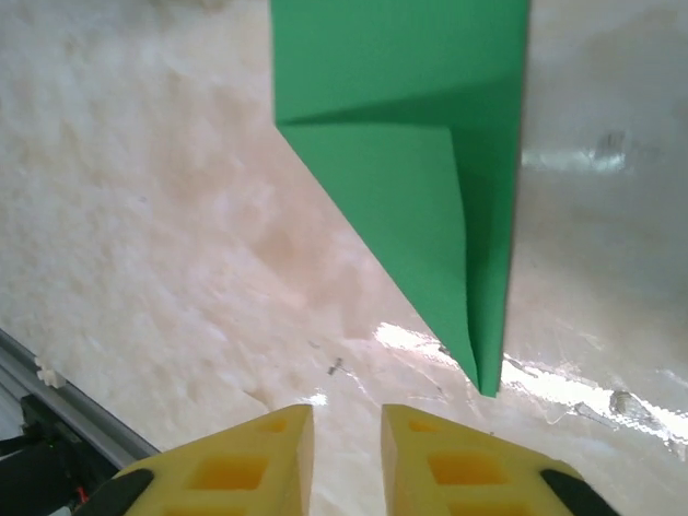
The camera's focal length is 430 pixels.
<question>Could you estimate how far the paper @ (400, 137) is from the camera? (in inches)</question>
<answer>The camera is 5.6 inches from the paper @ (400, 137).</answer>
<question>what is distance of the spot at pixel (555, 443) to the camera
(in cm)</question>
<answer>The camera is 13.1 centimetres from the spot at pixel (555, 443).</answer>
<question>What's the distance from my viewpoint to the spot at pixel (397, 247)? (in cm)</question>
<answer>It's 15.1 centimetres away.</answer>
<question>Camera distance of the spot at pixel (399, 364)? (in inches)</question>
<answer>Close to 6.3 inches.</answer>
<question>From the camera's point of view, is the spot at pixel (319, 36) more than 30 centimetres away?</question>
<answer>nope</answer>
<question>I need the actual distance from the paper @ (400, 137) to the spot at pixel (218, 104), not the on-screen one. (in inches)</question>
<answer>That's roughly 3.7 inches.</answer>
